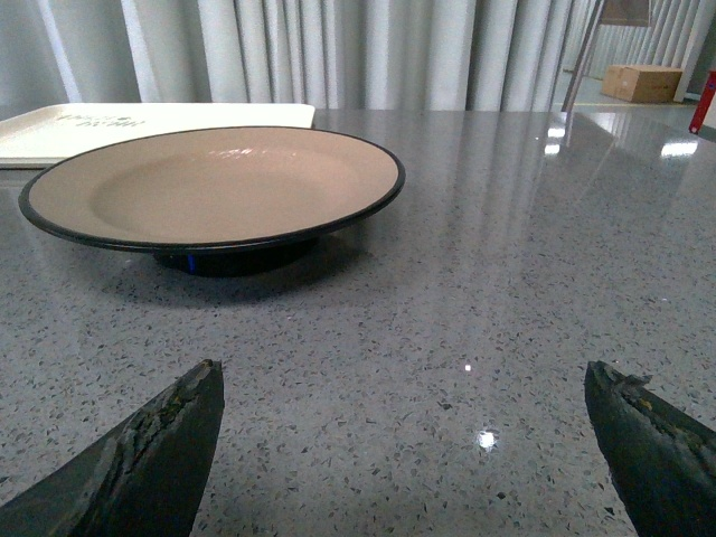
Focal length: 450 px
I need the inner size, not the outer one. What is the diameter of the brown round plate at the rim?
204mm
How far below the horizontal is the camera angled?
30°
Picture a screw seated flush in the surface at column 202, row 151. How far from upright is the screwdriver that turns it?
46°
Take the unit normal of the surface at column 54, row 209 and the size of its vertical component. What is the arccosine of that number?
28°
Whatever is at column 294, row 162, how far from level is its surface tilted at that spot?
29°
